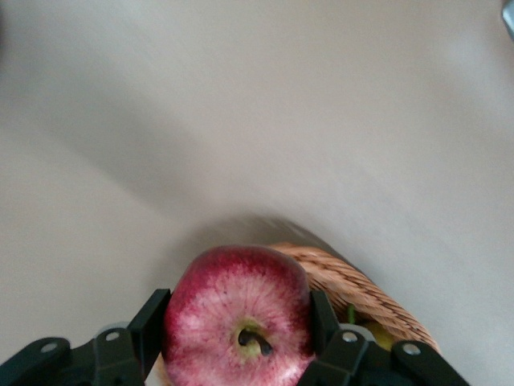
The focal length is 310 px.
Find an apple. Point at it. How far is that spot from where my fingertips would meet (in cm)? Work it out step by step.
Where the fingertips would meet: at (240, 314), depth ≈ 16.4 cm
Apple: at (238, 314), depth ≈ 12.3 cm
Ahead = object depth - fingertip depth = 12.3 - 16.4 = -4.1 cm
Right of the fingertips ≈ 0.2 cm
Down from the fingertips ≈ -1.6 cm
Distance = √(ahead² + right² + down²) = √((-4.1)² + 0.2² + (-1.6)²) = 4.4 cm
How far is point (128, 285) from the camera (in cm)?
35.5
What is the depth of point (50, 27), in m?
0.289
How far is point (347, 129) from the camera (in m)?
0.335
